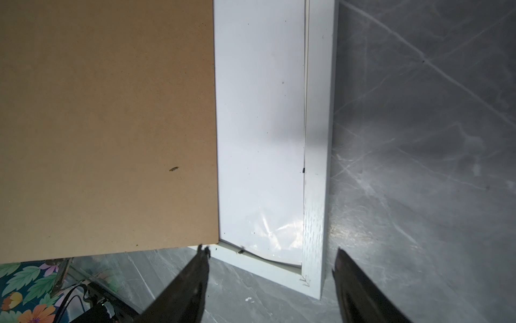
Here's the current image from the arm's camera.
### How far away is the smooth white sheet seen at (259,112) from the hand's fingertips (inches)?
Approximately 5.2 in.

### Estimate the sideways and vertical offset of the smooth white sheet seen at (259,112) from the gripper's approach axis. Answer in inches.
Left 0.3 in, up 1.6 in.

